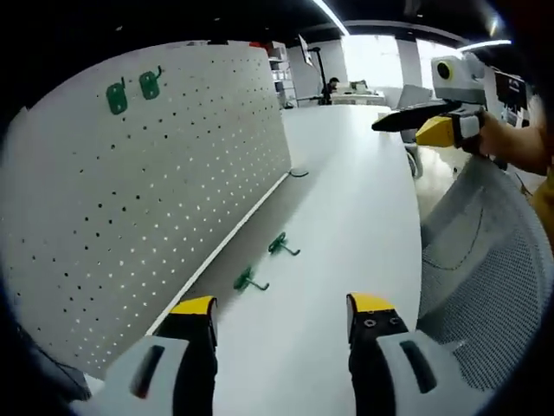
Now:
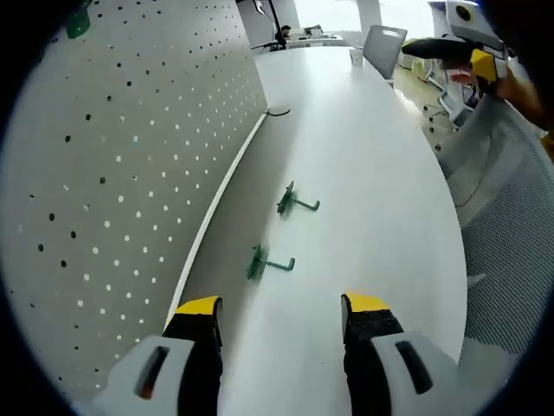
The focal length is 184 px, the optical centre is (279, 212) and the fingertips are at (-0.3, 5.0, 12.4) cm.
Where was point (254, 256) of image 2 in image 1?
[243, 274]
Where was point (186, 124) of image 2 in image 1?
[204, 174]
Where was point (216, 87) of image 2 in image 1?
[239, 143]
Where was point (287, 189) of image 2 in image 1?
[279, 237]
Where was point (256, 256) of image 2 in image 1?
[245, 275]
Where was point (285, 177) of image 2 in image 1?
[283, 229]
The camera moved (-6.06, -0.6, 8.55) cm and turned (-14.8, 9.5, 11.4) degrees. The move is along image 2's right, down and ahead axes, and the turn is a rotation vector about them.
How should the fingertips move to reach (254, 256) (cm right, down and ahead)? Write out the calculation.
Same point in image 1: (243, 274)
Lens distortion: small
Without the rotation = (243, 274) rotated by (14.8, -9.5, -11.4) degrees = (221, 235)
Disparity in x = 221 - 254 = -33 px
Pixels from centre = 221 - 279 = -58 px
Depth = (focal length * move right - pixels from centre * move ahead) / disparity = (184 * (-6.06) - (-58) * 8.55) / (-33) = (-1115.04 - (-495.9)) / (-33) = -619.14 / (-33) = 18.8 cm
Right of the camera ~ -2.7 cm
Down from the camera ~ 4.7 cm
From the fingertips = (right, down, depth) - fingertips = (-2.7, 4.7, 18.8) - (-0.3, 5.0, 12.4) = (-2.4, -0.3, 6.4) cm
Between the fingers? no
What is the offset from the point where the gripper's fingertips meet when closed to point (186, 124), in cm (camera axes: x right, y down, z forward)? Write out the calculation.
Same point in image 1: (204, 174)
Lens distortion: too large to triangulate
Estimated depth ~ 18.0 cm
Right of the camera ~ -11.1 cm
Down from the camera ~ -10.4 cm
From the fingertips = (right, down, depth) - fingertips = (-11.1, -10.4, 18.0) - (-0.3, 5.0, 12.4) = (-10.8, -15.4, 5.6) cm
Between the fingers? no
